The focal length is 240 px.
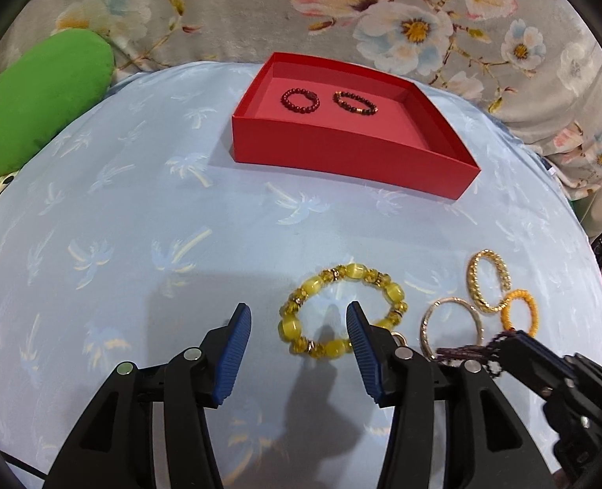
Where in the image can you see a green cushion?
(48, 107)

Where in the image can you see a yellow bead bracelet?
(353, 272)

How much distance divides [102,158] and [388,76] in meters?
0.429

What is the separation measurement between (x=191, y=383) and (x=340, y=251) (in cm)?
12.7

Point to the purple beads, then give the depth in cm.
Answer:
(462, 350), 12.2 cm

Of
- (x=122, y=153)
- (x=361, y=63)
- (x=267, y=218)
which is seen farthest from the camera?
(x=361, y=63)

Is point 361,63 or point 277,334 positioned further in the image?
point 361,63

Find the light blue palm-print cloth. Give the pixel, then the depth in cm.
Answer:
(140, 224), 15.3 cm

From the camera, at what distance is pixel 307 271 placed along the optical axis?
0.155 metres

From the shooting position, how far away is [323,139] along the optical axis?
181 millimetres

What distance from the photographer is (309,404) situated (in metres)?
0.111

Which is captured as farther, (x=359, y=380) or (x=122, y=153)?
(x=122, y=153)

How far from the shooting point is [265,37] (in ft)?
1.145

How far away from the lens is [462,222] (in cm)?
20.8

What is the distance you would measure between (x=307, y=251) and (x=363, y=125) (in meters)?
0.211

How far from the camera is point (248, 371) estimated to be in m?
0.116

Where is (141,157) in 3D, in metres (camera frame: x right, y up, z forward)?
(-0.159, 0.087, 0.192)

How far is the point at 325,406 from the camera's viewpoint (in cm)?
11.1

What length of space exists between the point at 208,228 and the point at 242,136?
0.083 meters

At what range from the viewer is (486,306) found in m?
0.152

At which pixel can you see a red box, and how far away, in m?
(336, 145), 0.186 m

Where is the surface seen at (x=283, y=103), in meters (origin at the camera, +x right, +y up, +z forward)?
(-0.022, 0.183, 0.277)
